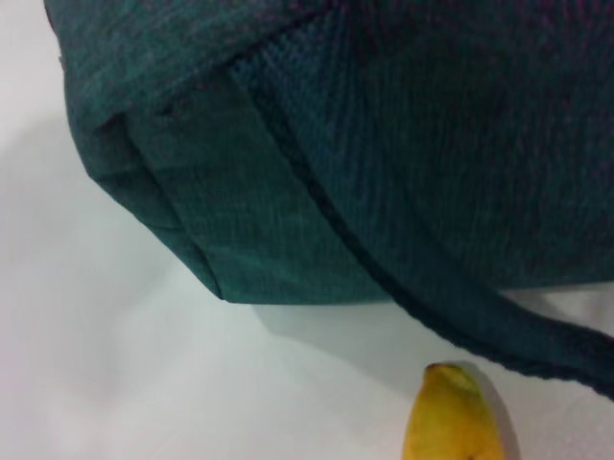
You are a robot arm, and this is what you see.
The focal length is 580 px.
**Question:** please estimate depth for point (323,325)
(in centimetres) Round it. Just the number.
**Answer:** 24

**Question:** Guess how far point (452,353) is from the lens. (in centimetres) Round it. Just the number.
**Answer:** 23

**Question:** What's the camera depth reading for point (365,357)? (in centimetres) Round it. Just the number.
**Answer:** 23

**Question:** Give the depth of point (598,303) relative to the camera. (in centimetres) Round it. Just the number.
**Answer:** 22

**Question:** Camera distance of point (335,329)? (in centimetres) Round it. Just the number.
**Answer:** 24

